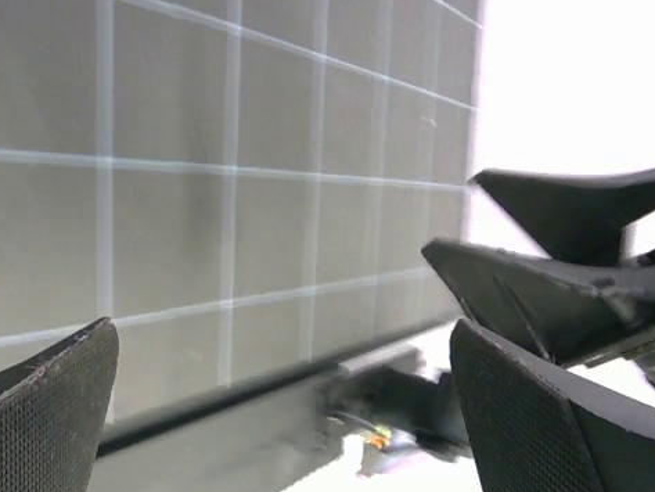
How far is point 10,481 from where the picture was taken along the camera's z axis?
0.288 ft

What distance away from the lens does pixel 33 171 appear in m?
0.312

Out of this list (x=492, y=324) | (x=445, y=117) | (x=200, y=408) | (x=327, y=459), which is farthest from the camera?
(x=445, y=117)

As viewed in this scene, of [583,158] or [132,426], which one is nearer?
[132,426]

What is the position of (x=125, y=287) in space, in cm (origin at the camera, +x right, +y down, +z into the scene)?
(-14.0, 2.9, 36.7)

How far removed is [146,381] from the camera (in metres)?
0.387

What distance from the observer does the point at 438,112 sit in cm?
68.8

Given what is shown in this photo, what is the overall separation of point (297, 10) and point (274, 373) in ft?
1.060

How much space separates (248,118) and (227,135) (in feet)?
0.088

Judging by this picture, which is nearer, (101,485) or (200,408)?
(101,485)

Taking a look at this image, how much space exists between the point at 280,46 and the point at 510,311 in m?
0.313

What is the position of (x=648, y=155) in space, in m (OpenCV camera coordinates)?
(0.404, -0.113, 0.708)

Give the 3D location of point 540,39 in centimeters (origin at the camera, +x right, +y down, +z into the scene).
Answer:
(29.3, -28.5, 77.5)

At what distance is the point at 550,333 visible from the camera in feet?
0.822

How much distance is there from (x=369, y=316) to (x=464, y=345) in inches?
18.62

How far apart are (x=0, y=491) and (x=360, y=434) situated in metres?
0.562

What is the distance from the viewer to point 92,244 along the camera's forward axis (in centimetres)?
34.5

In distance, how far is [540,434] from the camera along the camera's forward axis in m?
0.098

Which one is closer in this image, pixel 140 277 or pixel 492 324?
pixel 492 324

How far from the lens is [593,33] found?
73.5 centimetres

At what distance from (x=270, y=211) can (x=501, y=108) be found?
19.18 inches

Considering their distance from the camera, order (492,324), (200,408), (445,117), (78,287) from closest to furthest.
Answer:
(492,324)
(78,287)
(200,408)
(445,117)

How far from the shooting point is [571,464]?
8.8cm
